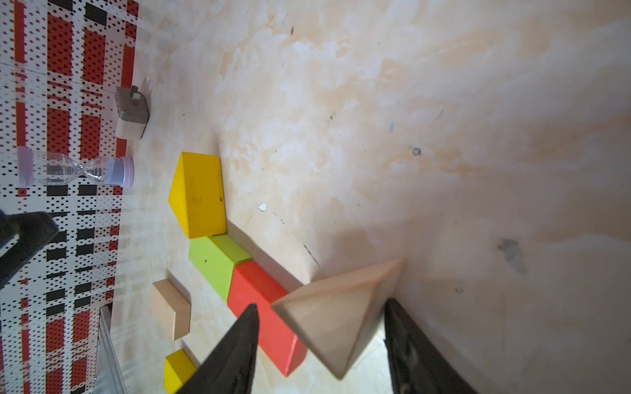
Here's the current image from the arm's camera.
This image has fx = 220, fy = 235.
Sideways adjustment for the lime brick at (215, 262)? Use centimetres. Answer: left 7 cm
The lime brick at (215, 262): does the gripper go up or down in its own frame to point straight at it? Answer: down
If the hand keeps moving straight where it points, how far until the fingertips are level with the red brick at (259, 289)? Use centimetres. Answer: 3 cm
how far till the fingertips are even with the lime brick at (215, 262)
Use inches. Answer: 2 in
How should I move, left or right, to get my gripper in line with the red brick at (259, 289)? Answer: left
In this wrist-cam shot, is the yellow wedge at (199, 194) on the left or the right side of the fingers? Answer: left
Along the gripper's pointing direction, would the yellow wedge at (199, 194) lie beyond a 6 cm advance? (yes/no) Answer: yes
